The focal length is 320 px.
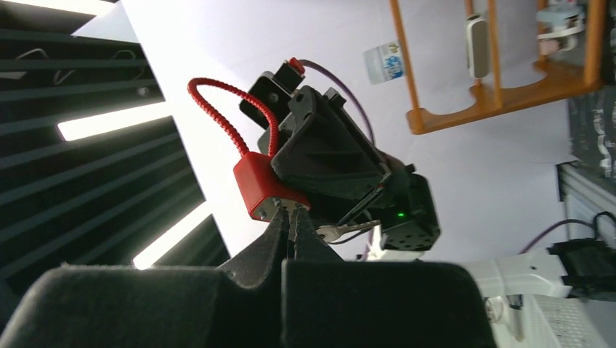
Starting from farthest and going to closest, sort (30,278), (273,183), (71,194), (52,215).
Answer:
(71,194) > (52,215) > (30,278) > (273,183)

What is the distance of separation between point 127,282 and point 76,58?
2.432m

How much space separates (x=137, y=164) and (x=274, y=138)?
2.235 metres

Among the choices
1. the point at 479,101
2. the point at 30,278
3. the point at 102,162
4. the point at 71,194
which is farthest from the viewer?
the point at 102,162

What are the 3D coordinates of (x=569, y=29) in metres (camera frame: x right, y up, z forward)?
(0.414, 0.235, 0.495)

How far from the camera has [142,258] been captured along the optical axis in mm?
1844

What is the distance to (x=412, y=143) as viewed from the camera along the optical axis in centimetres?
78.1

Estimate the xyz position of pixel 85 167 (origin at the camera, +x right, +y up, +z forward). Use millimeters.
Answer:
(-1301, 55, 1817)

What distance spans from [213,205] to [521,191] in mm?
855

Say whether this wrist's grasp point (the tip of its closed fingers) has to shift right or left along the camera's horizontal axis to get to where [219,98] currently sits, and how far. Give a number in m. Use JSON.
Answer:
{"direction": "left", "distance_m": 0.232}

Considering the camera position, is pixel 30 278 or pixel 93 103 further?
pixel 93 103

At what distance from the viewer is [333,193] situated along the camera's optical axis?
7.17 inches

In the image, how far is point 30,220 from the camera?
1536 millimetres

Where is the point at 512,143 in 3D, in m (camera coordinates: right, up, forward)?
(0.475, 0.078, 0.727)

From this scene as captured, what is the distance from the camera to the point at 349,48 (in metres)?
0.735

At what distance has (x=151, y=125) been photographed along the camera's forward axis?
2.316 m

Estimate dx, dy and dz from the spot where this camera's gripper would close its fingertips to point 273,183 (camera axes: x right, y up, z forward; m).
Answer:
(-0.009, 0.015, 0.004)

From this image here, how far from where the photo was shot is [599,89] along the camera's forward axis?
0.511 m

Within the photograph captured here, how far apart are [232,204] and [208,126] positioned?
0.248m

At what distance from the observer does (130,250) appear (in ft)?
6.582

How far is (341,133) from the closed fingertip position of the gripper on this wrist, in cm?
9.2

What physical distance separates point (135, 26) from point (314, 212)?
896mm

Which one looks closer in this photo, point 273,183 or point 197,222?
point 273,183

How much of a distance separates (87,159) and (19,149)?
331mm

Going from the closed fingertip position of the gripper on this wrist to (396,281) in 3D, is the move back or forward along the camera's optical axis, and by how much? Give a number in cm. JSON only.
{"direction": "back", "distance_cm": 11.7}

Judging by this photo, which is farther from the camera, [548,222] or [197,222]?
[197,222]

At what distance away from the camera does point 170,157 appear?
7.963ft
